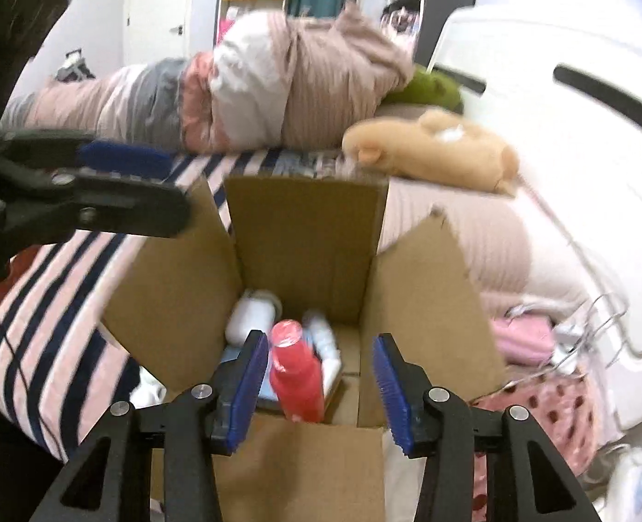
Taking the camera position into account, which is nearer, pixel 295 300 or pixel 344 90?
pixel 295 300

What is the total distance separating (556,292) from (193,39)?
351.3 centimetres

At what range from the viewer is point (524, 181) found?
50.4cm

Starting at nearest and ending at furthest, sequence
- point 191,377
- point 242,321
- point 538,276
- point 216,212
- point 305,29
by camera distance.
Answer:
point 191,377
point 216,212
point 242,321
point 538,276
point 305,29

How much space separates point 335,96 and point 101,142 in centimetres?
52.6

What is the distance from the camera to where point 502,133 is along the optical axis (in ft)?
1.935

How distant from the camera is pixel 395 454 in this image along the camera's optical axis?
0.679 ft

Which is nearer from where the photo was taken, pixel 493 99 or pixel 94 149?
pixel 94 149

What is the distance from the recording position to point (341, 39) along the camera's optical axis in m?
0.496

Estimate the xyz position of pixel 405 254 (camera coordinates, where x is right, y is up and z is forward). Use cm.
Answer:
(6.5, 0.5, 21.1)

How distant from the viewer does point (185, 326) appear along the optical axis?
0.603 feet

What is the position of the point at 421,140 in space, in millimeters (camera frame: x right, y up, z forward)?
(164, 197, 413)

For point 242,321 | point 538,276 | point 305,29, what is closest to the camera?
point 242,321

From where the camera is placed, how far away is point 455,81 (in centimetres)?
84.4

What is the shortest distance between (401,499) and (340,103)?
25.86 inches

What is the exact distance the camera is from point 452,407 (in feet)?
0.218

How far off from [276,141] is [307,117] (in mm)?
108

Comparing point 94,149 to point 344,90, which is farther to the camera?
point 344,90

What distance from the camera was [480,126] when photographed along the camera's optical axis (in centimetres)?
51.0

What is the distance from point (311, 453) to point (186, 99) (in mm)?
686

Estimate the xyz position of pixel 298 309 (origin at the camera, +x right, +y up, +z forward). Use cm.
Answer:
(-2.4, -5.3, 30.6)

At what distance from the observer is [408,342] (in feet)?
0.533

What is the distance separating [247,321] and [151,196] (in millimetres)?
193
